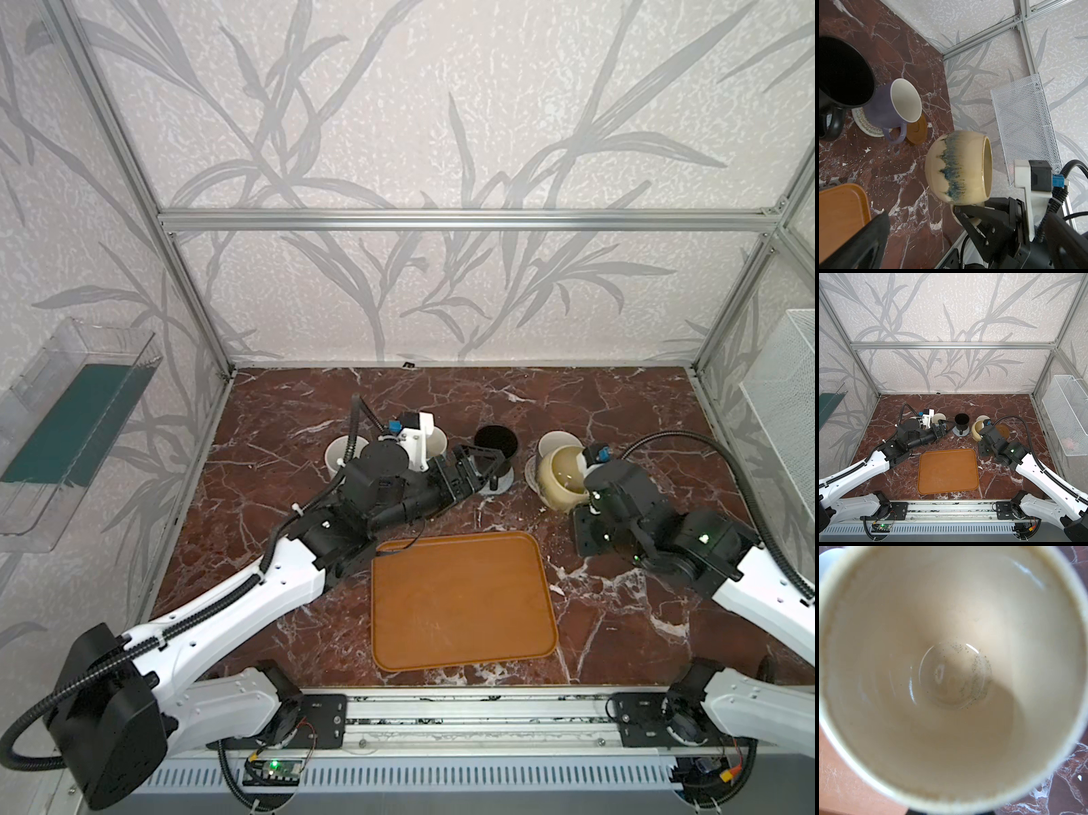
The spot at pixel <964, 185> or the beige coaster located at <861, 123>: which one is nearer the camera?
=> the spot at pixel <964, 185>
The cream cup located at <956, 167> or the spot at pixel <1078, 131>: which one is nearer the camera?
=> the cream cup located at <956, 167>
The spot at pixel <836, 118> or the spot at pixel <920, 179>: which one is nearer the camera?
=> the spot at pixel <836, 118>
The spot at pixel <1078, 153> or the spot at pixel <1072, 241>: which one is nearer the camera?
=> the spot at pixel <1072, 241>
